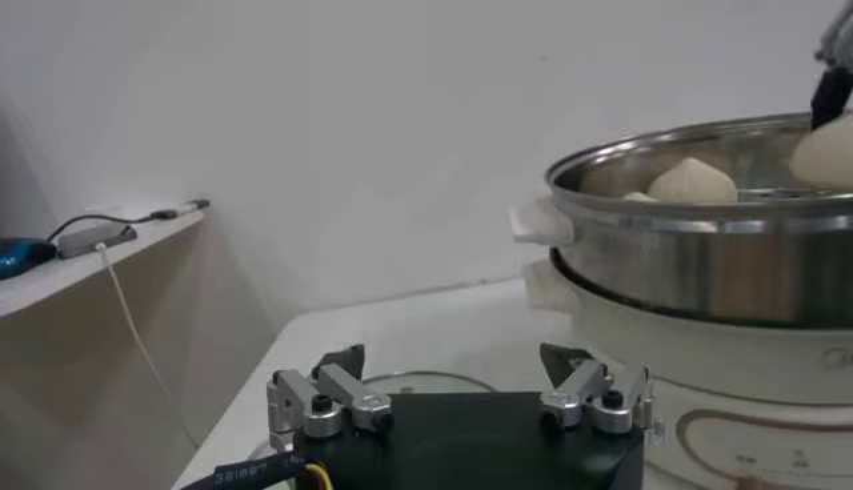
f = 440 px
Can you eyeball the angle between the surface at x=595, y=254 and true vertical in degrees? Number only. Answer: 1
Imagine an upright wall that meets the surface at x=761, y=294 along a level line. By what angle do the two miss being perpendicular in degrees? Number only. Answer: 87
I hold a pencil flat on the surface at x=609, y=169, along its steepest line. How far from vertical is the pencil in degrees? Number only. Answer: 14
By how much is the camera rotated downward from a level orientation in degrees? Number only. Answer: 19
